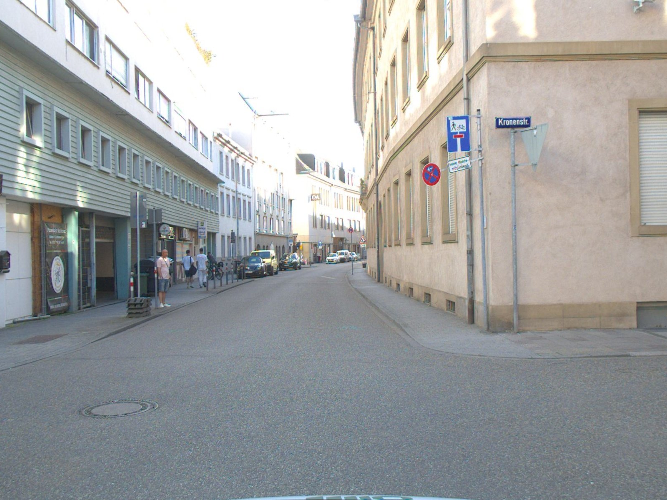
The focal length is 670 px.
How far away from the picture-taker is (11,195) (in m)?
15.4

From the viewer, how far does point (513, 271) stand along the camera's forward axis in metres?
12.3

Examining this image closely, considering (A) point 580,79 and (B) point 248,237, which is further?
(B) point 248,237

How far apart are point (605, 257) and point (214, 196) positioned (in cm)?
3584

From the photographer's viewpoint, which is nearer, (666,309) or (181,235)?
(666,309)

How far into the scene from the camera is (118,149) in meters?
23.7

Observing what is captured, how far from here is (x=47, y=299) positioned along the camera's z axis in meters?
18.4

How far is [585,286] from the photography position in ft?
40.5

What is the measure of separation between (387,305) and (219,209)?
3049 cm

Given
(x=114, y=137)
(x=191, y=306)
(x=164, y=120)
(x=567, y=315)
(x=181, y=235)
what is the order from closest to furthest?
(x=567, y=315)
(x=191, y=306)
(x=114, y=137)
(x=164, y=120)
(x=181, y=235)

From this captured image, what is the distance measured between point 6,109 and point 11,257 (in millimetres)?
3526

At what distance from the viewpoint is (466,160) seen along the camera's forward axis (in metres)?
12.3

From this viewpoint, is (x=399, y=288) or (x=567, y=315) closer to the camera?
(x=567, y=315)

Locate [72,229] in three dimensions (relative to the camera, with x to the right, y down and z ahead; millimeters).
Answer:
(-7818, -577, 20036)

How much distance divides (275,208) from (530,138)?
208 feet

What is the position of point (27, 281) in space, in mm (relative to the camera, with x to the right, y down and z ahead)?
(-8089, 808, 17705)

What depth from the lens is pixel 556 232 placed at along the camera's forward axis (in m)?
12.3

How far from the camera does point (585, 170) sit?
12.4 meters

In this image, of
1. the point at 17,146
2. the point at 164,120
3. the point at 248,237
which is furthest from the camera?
the point at 248,237

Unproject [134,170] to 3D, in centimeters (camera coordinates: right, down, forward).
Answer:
(-763, -292, 2565)

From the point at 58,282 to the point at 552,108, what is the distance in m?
14.0

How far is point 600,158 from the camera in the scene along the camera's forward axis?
40.6ft

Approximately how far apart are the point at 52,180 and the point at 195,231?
72.2 feet
